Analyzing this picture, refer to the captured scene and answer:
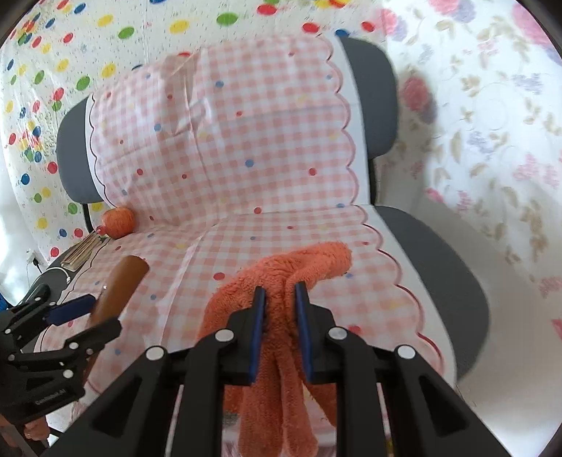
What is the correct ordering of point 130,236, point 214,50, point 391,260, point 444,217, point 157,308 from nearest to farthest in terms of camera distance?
point 157,308 < point 391,260 < point 214,50 < point 130,236 < point 444,217

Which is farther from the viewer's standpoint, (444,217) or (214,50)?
(444,217)

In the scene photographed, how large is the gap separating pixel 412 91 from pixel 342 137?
0.36 m

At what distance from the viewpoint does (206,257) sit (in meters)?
0.31

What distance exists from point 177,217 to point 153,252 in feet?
0.41

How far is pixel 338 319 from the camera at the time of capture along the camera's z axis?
21.6 centimetres

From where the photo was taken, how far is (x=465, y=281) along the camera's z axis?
0.710 feet

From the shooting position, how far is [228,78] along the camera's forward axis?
329 mm

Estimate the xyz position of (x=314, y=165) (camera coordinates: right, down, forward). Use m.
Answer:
(0.062, -0.118, 0.404)

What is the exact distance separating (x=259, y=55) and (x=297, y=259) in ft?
1.26

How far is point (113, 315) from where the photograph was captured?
0.439 feet

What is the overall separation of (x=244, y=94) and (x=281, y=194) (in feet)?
0.66

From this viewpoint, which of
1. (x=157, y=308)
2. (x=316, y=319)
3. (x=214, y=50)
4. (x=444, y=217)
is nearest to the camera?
(x=316, y=319)

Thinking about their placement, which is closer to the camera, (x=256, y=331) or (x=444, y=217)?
(x=256, y=331)

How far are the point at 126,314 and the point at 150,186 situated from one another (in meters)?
0.27

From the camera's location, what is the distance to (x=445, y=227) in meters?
0.49

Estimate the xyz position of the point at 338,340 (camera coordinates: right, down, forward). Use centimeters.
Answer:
(2.0, 3.9, 7.1)

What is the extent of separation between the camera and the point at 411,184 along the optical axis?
1.976 ft

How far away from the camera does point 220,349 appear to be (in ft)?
0.22

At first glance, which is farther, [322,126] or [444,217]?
[444,217]

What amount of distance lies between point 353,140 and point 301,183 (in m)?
0.13

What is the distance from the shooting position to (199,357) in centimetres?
6.0

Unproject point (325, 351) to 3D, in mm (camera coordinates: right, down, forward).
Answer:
(16, 43, 70)
